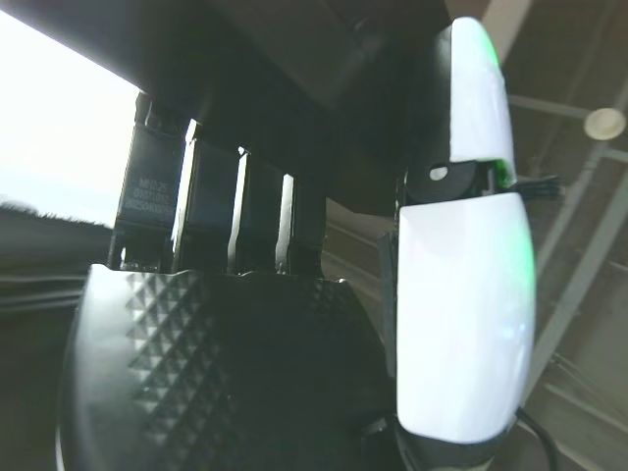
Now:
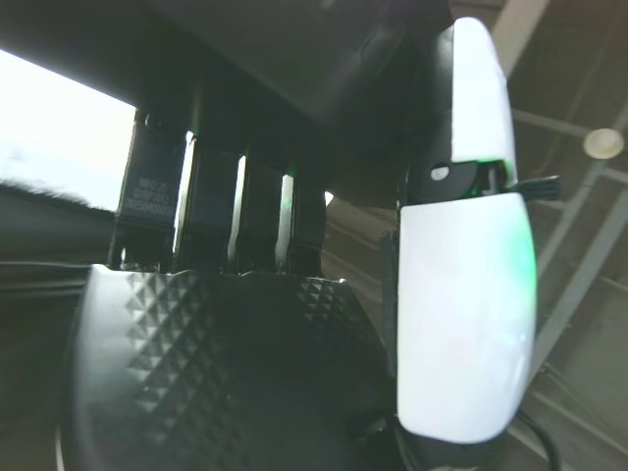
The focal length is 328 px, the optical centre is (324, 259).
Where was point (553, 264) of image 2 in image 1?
[558, 252]
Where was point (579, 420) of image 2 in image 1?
[593, 410]
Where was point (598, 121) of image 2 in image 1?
[598, 101]
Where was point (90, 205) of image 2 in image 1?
[42, 212]
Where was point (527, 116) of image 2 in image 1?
[524, 100]
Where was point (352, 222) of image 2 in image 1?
[351, 219]
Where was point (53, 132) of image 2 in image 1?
out of view
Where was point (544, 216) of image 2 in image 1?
[546, 202]
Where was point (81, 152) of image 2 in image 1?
[23, 155]
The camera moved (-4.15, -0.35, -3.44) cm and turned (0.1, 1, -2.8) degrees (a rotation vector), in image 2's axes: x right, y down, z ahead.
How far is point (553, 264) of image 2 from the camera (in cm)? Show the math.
Same point in image 1: (558, 252)
Lens distortion: small
With the camera's turn undone = (558, 252) rotated by (-0.1, -1, 2.8) degrees = (550, 264)
Parallax in x = 550 - 553 = -3 px, too small to triangulate
Depth ≈ 208.7 cm
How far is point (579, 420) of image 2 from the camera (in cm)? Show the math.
Same point in image 1: (593, 410)
Lens distortion: too large to triangulate
Depth ≈ 223.8 cm
